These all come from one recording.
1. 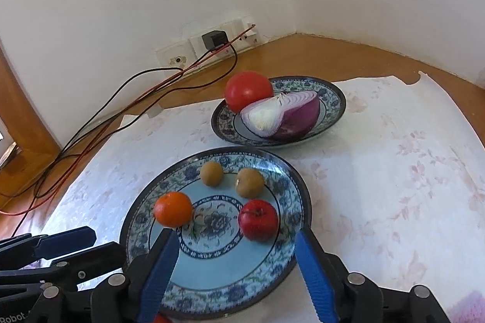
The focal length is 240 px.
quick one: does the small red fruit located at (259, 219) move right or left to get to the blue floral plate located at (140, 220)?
Left.
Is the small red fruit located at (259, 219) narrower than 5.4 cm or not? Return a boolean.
True
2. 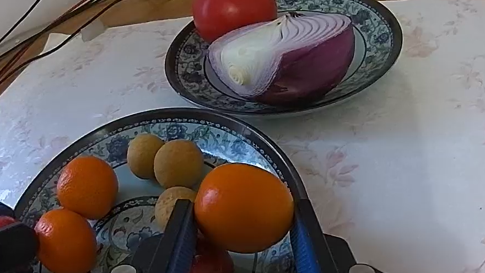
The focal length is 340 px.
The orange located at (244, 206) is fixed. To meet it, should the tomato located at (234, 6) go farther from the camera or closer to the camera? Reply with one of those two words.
Closer.
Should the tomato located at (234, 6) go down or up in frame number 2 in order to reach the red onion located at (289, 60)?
Down.
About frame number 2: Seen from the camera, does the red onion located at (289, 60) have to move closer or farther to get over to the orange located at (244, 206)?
Closer.
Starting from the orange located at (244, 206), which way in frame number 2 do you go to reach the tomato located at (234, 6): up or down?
Up.
